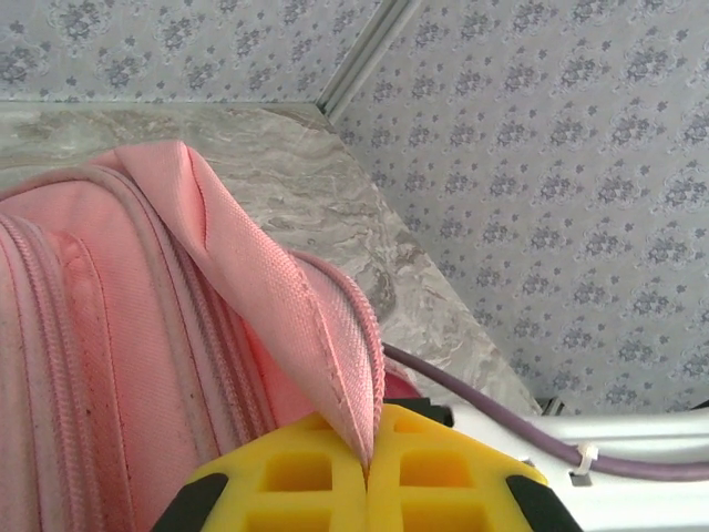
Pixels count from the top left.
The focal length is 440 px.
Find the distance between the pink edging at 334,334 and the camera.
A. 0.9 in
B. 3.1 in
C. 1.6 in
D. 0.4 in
B
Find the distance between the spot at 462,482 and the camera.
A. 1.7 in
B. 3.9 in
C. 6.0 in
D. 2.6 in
D
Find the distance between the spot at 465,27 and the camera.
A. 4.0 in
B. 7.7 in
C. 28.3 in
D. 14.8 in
C
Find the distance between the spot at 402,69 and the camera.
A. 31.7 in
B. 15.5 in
A
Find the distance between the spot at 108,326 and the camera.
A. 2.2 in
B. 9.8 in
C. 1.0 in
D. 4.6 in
D
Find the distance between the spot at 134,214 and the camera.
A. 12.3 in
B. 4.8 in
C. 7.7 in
B
